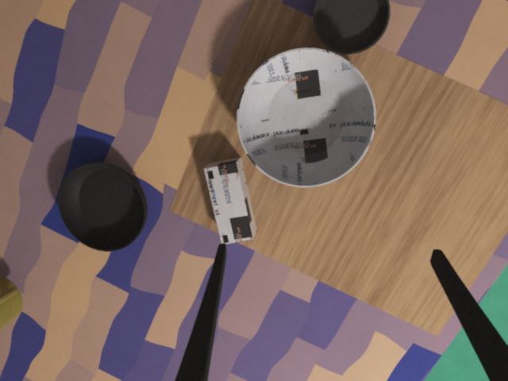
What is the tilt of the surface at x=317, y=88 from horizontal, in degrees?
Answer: approx. 0 deg
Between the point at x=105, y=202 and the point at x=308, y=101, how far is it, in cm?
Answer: approx. 27cm
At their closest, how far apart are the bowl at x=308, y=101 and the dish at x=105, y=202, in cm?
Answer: approx. 14cm
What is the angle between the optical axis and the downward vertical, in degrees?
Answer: approx. 17 deg
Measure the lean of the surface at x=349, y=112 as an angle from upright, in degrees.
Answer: approx. 51 deg
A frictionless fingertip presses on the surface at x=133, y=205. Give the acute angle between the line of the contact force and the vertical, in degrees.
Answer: approx. 0 deg
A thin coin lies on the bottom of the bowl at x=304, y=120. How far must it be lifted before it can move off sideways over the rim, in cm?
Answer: approx. 5cm
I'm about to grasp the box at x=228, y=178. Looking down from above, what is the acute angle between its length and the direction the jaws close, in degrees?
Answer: approx. 77 deg
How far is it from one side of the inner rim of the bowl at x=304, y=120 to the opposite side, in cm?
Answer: approx. 13cm
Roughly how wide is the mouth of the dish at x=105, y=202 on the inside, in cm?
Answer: approx. 11cm
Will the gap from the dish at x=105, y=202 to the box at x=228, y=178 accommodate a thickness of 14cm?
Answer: nope
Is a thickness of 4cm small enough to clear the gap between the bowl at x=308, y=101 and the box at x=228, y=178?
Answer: nope
